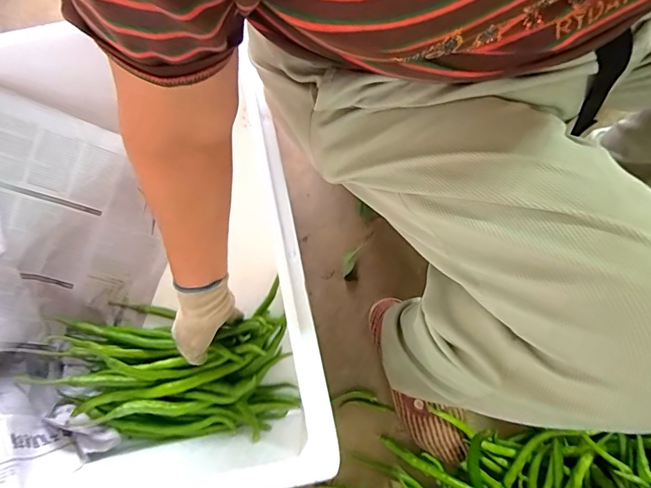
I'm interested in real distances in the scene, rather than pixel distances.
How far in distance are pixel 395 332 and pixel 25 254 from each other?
0.533m

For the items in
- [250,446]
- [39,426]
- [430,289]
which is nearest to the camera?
[430,289]

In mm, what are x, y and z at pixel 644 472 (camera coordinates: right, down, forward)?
(380, 273, 538)

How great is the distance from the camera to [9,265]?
0.537m

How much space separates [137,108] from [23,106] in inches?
14.12

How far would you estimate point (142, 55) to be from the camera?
0.811ft

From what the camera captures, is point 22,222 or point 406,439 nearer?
point 22,222

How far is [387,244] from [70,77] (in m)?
0.538

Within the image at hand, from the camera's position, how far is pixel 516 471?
0.614 meters

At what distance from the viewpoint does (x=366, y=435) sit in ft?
2.197

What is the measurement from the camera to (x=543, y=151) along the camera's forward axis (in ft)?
0.969

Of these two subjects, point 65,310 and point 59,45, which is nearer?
point 59,45

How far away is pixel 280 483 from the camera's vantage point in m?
0.427

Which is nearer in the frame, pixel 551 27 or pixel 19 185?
pixel 551 27

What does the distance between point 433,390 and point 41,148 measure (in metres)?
0.614

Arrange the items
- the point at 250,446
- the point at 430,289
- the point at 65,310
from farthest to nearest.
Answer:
the point at 65,310, the point at 250,446, the point at 430,289

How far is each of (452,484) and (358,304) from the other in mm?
286

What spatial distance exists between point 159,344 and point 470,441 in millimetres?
466

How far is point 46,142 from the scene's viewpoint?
0.589 metres

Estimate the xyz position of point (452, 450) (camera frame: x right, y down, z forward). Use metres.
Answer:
(0.181, 0.296, 0.630)

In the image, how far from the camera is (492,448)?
24.60 inches

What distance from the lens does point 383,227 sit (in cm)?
71.8

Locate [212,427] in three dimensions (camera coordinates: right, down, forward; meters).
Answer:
(-0.156, 0.249, 0.578)
